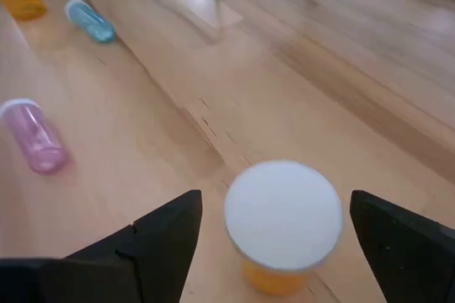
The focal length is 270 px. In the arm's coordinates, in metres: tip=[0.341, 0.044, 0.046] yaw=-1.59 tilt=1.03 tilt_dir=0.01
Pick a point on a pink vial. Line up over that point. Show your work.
Pink vial: pixel (20, 112)
Going straight down, the gripper lands at: (280, 199)
Offset right in the image ≈ -0.188 m
Offset up in the image ≈ 0.096 m
Image right, in the arm's axes = (cos(yaw), sin(yaw)) = (cos(-1.59), sin(-1.59)) = (-0.019, -1.000)
Image up, in the arm's axes = (-sin(yaw), cos(yaw)) = (1.000, -0.019)
Move = offset right · image right + offset up · image up = -0.188 · (-0.019, -1.000) + 0.096 · (1.000, -0.019) = (0.100, 0.186) m
Target = tip + move = (0.341, 0.044) + (0.100, 0.186) = (0.441, 0.230) m
Distance to move = √(0.100² + 0.186²) = 0.211 m
Lined up before the move (within 0.02 m)? 0.211 ≥ 0.02, so no
